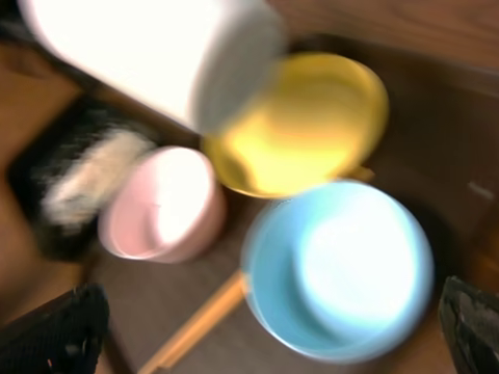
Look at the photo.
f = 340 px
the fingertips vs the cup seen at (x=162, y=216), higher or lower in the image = Lower.
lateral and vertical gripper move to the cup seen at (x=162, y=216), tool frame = Left 12 centimetres, then down 11 centimetres.
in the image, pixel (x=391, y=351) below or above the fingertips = Below.
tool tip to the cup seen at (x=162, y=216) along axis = 25 centimetres.
